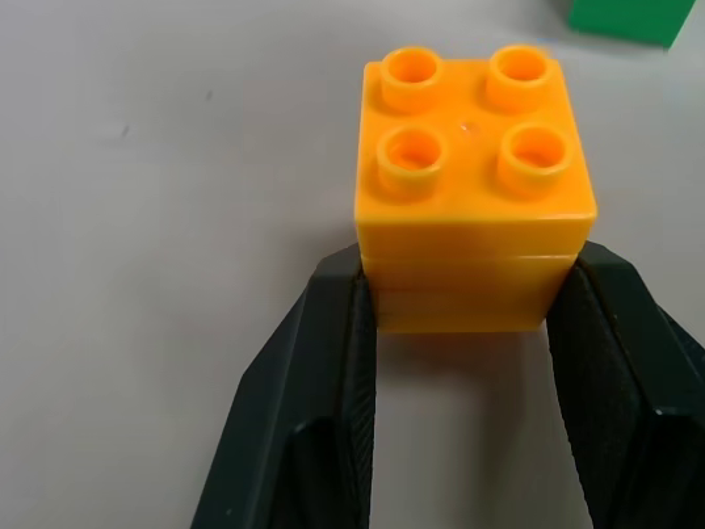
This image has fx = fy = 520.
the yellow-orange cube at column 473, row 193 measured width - 3.4 cm
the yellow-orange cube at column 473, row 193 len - 4.8 cm
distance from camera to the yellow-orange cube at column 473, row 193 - 7.3 cm
